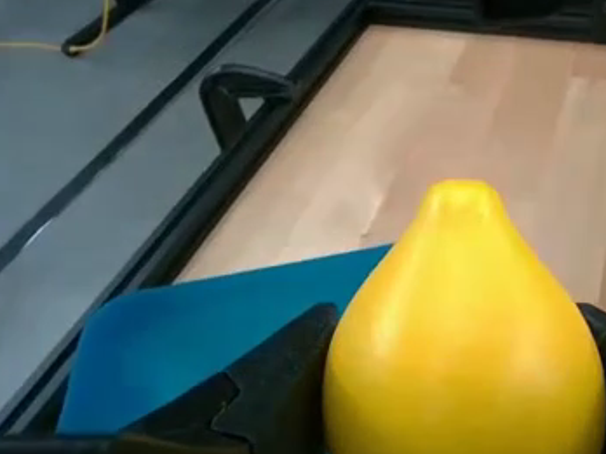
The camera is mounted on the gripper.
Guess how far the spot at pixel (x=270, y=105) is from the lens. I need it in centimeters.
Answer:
It's about 43.6 cm away.
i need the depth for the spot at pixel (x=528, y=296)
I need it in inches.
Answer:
Its depth is about 2.6 in.
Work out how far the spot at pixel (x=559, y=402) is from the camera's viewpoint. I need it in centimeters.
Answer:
Maybe 6.3 cm.
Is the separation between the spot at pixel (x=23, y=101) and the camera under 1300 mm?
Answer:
no
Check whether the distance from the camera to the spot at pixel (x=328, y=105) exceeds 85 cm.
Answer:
no
